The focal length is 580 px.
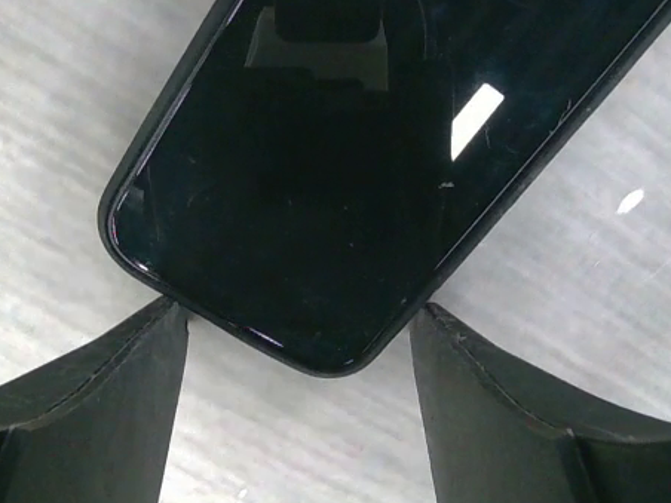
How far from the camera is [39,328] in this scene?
14.9 cm

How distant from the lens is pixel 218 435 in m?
0.165

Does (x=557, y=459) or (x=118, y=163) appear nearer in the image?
(x=557, y=459)

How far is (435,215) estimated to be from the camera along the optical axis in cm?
13.0

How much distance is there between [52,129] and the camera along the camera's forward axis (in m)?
0.129

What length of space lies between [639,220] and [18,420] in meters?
0.137

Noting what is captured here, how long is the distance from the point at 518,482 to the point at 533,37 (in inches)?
3.38

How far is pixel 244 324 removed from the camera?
138mm

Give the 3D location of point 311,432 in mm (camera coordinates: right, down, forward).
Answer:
(-7, 51, 166)

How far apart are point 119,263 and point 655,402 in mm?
148

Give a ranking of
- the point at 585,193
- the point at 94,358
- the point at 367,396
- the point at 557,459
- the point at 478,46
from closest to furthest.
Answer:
the point at 557,459 < the point at 94,358 < the point at 478,46 < the point at 585,193 < the point at 367,396

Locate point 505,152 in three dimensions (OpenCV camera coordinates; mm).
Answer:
(36, -21, 126)

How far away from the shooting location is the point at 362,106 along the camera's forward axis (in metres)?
0.120

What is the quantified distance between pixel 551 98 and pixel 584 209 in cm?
3.3

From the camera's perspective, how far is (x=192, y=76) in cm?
11.7

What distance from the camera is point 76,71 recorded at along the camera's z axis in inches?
4.88

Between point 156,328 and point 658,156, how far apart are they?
0.391 feet

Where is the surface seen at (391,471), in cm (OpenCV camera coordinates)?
(1.6, 6.5, 17.3)

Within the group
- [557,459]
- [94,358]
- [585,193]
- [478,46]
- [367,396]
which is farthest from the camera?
[367,396]

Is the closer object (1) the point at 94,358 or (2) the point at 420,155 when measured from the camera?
(1) the point at 94,358

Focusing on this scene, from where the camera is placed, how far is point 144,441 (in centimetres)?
11.0
